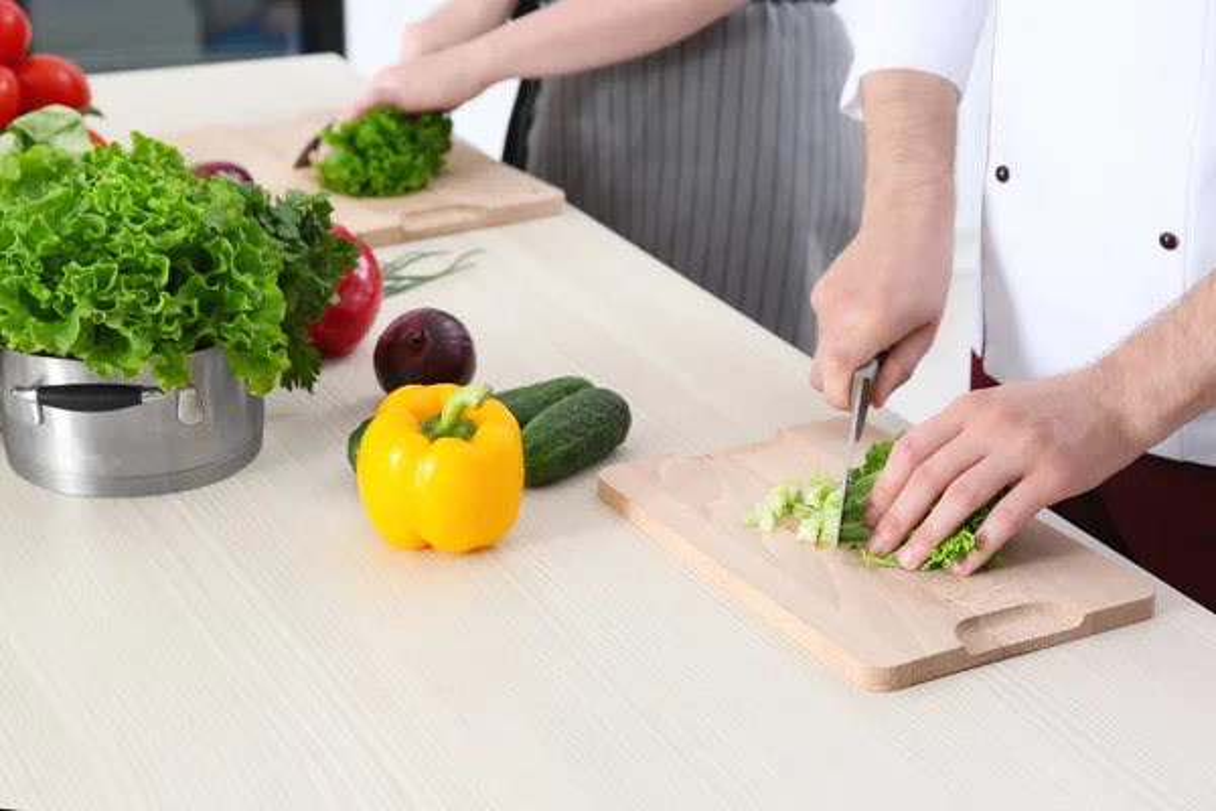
Q: Is the second cucumber @ (574, 434)'s width bigger than 0.3 ft?
A) Yes B) No
A: B
Q: Is the yellow bell pepper more than 0.71 ft wide, edge to edge?
A) No B) Yes
A: A
Q: Quick check: the red onion @ (424, 351) wider than 0.46 ft?
A) No B) Yes
A: A
